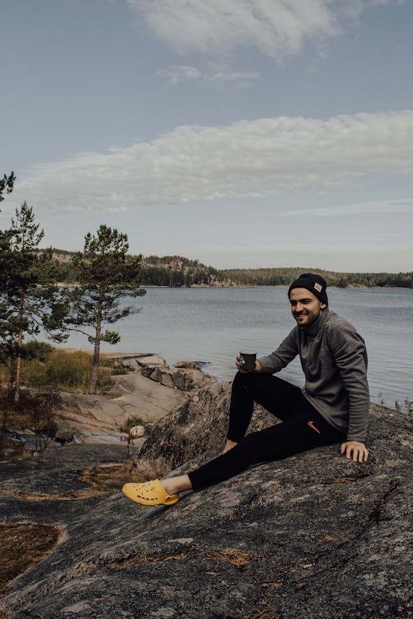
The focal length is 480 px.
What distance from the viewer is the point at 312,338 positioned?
468cm

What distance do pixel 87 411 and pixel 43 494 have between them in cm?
1293

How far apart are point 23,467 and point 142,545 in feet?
19.9

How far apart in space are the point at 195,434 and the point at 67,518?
217 centimetres

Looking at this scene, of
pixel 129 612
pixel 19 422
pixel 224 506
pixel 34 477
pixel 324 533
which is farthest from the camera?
pixel 19 422

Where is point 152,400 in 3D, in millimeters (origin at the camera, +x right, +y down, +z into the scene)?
(-2735, 4619, 24480)

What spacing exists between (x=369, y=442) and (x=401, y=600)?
2352mm

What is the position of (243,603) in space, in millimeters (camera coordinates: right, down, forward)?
(196, 1552, 2566)

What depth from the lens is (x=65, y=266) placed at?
26402 millimetres

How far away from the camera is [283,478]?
423 cm

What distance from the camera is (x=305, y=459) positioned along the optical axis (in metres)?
4.49

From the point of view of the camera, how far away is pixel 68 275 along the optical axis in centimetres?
2579

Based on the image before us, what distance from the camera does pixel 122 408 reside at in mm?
21960

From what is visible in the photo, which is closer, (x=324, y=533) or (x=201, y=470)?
(x=324, y=533)

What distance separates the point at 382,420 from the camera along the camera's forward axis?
522 cm

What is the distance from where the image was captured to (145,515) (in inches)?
196

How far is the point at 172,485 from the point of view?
182 inches

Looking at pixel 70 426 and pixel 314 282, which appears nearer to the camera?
pixel 314 282

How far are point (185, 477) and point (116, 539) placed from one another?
32.9 inches

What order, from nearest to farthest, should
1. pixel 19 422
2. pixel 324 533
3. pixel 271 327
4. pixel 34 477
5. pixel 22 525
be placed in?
pixel 324 533 → pixel 22 525 → pixel 34 477 → pixel 19 422 → pixel 271 327

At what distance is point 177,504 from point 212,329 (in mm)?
51976

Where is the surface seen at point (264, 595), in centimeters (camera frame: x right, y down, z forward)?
(31, 155, 263)
